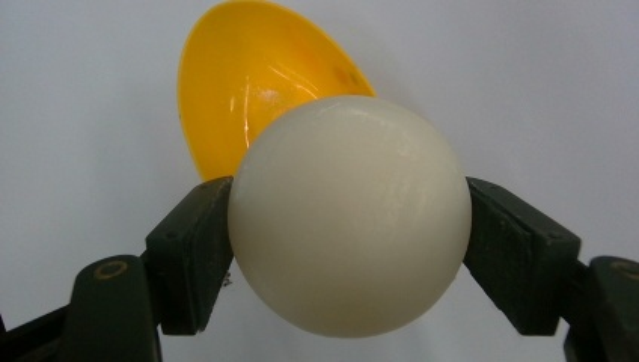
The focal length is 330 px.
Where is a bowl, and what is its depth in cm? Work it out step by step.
Location: (249, 83)
Endpoints: (180, 114), (324, 33)
Size in pixels = √((324 − 180)² + (114 − 33)²) = 165 px
True size ≈ 7.2 cm
Depth = focal length × true size / size in pixels = 330 × 7.2 / 165 = 14.4 cm
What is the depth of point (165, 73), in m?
0.19
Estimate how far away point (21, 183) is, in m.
0.20
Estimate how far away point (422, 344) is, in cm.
16.9
